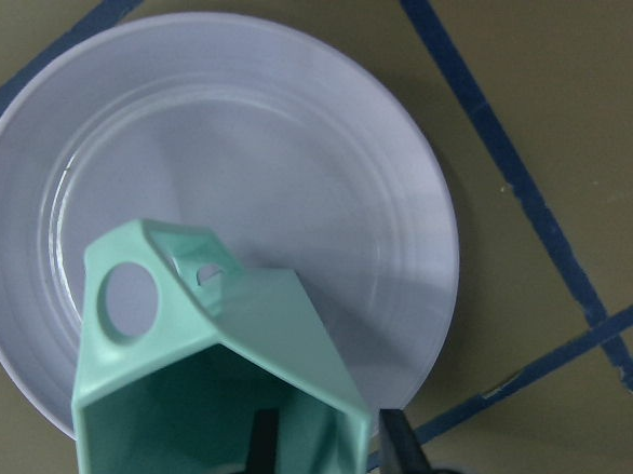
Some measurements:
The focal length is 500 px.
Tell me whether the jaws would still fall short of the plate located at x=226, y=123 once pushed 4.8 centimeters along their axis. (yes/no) Yes
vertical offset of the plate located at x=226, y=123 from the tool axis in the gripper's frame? Up: 10.9 centimeters
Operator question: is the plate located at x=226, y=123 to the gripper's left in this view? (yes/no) Yes
